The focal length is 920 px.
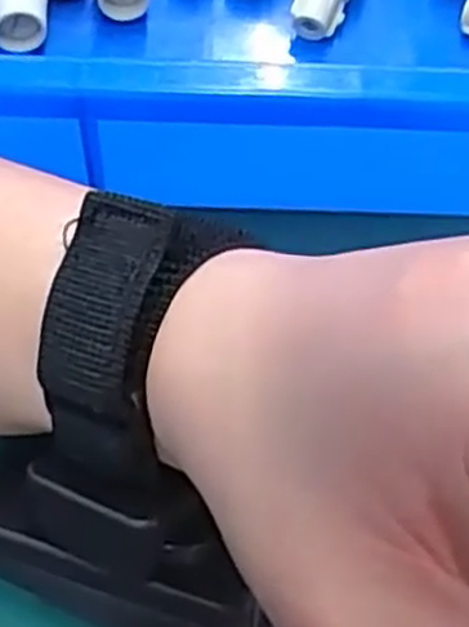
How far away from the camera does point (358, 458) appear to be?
0.138 m

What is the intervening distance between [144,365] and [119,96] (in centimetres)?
8.2

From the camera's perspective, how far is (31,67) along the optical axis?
23.0 cm

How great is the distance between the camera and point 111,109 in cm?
23.5

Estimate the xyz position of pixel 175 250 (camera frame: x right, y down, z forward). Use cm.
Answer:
(-1.2, -1.3, 18.7)

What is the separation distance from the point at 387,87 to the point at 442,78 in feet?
0.047

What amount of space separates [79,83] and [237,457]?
0.116m

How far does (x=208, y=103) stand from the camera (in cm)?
23.3

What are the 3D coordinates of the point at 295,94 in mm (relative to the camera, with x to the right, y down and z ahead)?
(16, -56, 231)

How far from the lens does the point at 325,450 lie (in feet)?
0.465

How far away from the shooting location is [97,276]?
188 mm

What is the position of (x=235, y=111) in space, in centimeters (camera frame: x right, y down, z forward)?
(0.0, -5.2, 23.5)

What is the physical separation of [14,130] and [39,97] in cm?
1.6

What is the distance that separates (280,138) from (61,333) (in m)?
0.090

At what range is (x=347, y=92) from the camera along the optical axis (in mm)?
230

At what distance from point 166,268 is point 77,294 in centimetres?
1.9

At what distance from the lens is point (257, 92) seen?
23.1cm

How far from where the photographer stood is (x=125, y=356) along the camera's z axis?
0.183m
